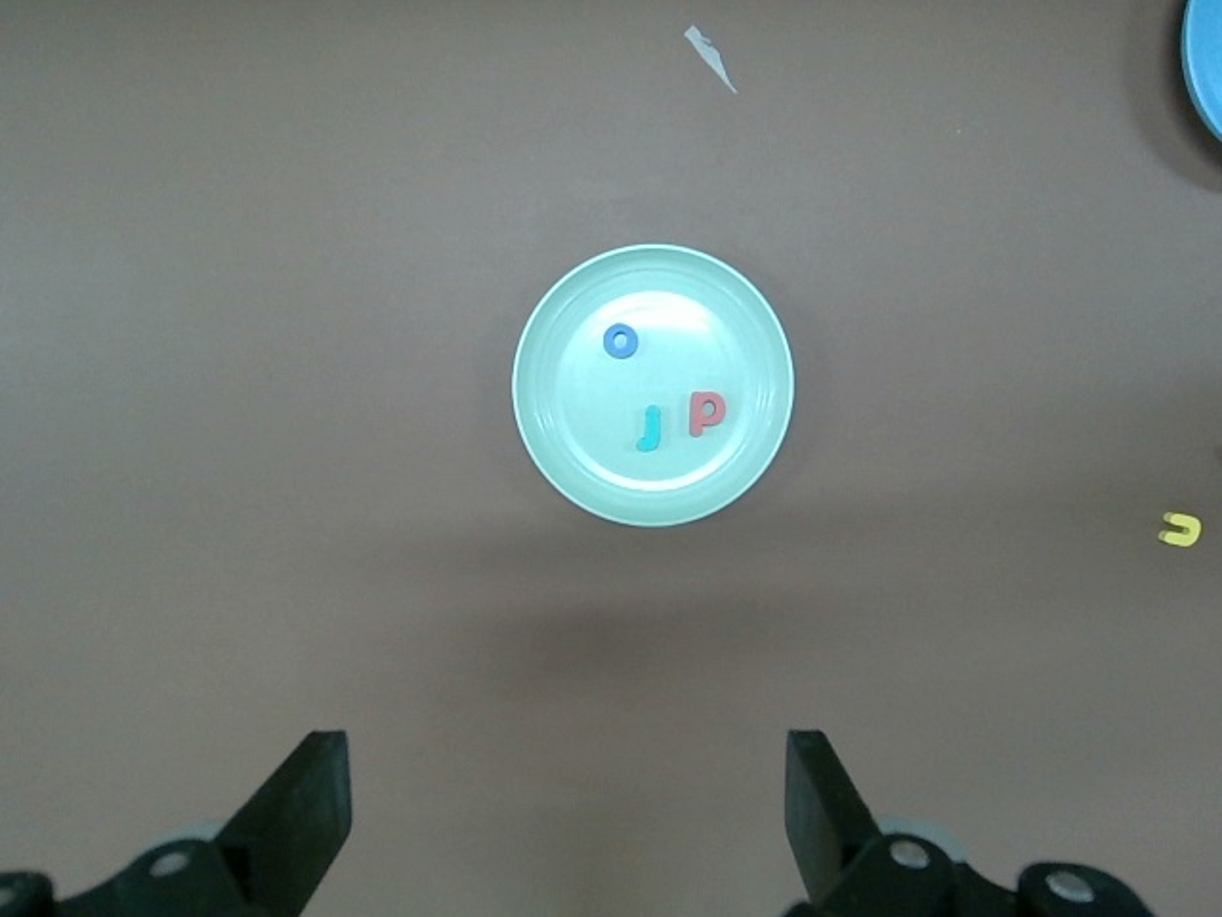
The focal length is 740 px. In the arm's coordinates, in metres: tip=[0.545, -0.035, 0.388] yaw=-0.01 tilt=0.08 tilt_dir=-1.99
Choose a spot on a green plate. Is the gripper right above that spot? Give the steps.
Green plate: pixel (653, 383)
Where the gripper would land: (620, 465)
Offset right in the picture ≈ 0.025 m
Offset up in the picture ≈ 0.059 m
Picture right, in the arm's axes = (cos(yaw), sin(yaw)) = (cos(-0.01), sin(-0.01)) = (1.000, -0.010)
Picture up, in the arm's axes = (-sin(yaw), cos(yaw)) = (0.010, 1.000)
Move = offset right × picture right + offset up × picture up = 0.025 × (1.000, -0.010) + 0.059 × (0.010, 1.000) = (0.026, 0.059) m
Goal = tip + move = (0.545, -0.035) + (0.026, 0.059) = (0.571, 0.024) m
Length of the move = √(0.026² + 0.059²) = 0.064 m
Lined up (within 0.02 m)? 0.064 ≥ 0.02, so no
